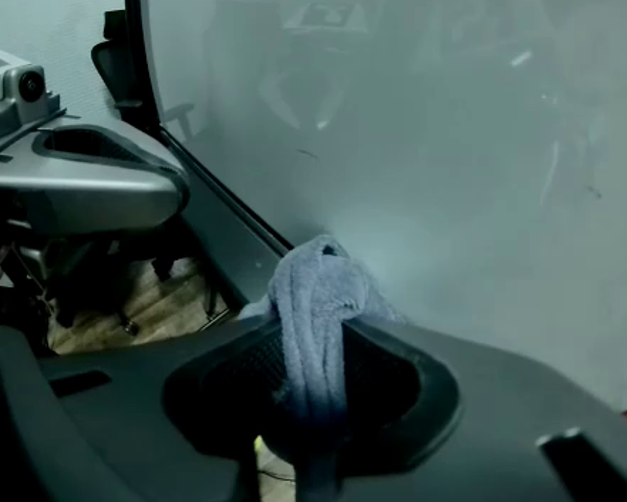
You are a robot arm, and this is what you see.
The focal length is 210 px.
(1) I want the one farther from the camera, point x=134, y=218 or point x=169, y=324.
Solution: point x=169, y=324
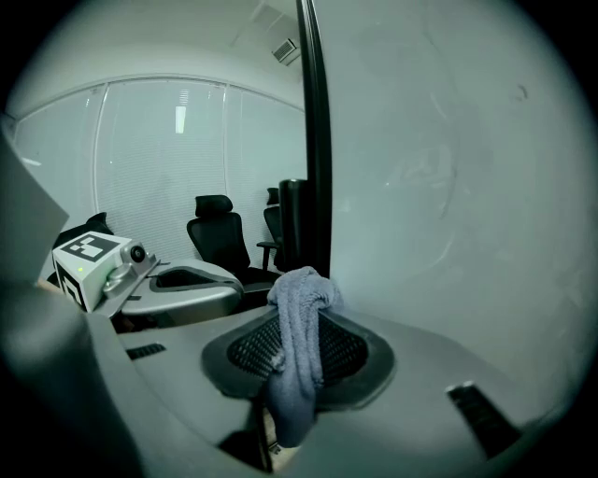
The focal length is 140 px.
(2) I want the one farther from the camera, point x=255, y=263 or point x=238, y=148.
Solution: point x=255, y=263
